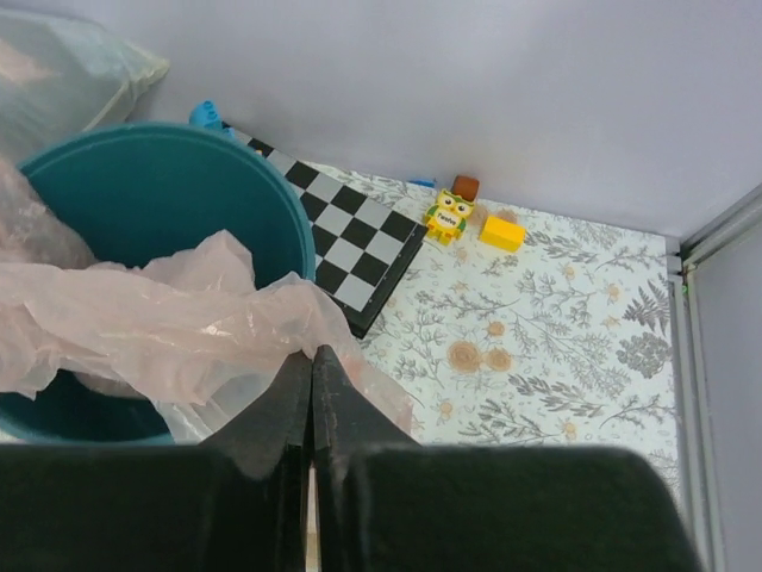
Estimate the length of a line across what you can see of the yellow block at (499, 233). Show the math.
Physical size ≈ 5.0 cm
Edge pixels: (483, 227), (521, 241)
Size in the image = √((521 - 483)² + (241 - 227)²) = 40 px
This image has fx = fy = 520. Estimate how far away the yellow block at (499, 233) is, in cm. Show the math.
Depth = focal length × physical size / size in the image = 520 × 5.0 / 40 = 65.0 cm
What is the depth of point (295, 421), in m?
0.089
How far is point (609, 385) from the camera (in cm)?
59.1
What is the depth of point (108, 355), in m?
0.170
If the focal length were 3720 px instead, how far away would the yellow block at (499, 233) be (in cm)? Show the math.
Depth = focal length × physical size / size in the image = 3720 × 5.0 / 40 = 465.0 cm
